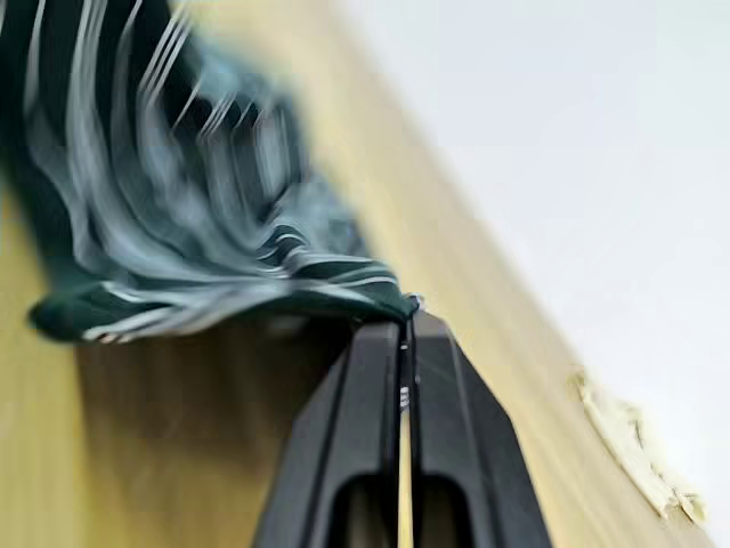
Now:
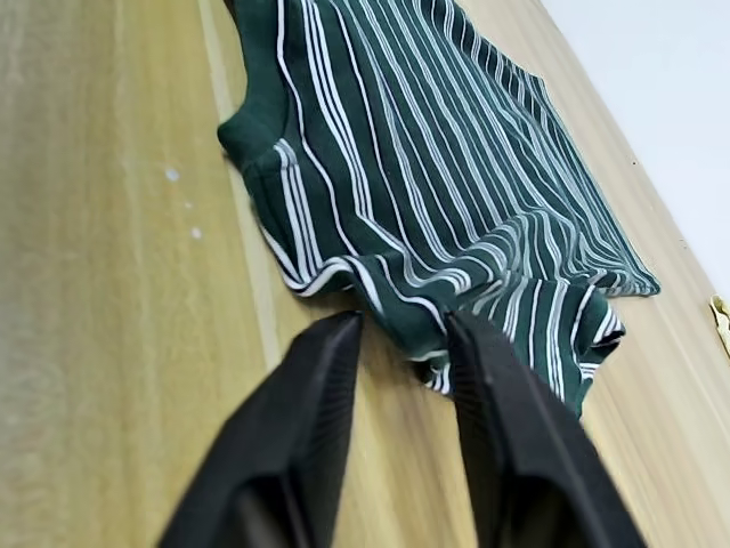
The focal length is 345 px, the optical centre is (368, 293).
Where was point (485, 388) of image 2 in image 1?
on the gripper
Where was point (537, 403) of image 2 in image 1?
on the gripper
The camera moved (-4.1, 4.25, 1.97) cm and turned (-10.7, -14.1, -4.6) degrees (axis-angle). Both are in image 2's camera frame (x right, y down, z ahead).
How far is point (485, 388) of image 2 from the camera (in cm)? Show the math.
Match in image 1: it moves with the camera, so can't triangulate
Depth by eye ≈ 6.6 cm
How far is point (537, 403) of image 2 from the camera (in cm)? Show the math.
Match in image 1: it moves with the camera, so can't triangulate
Depth by eye ≈ 6.4 cm
